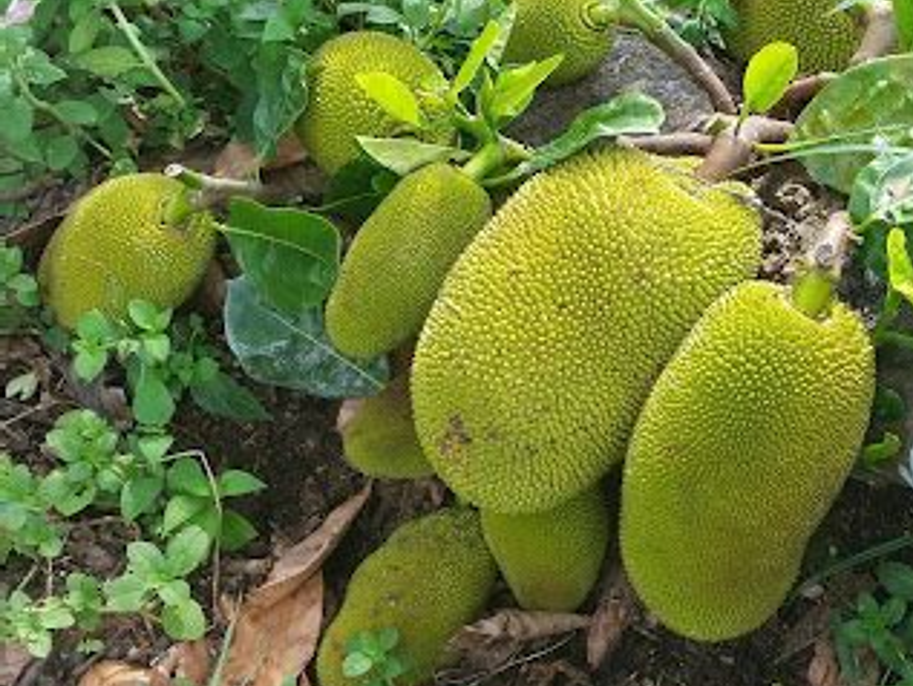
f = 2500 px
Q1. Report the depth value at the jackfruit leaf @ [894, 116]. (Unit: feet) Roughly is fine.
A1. 6 ft

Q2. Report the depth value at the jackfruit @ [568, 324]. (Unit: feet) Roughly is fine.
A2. 6 ft

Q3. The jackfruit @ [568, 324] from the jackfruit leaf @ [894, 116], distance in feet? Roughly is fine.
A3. 1 ft

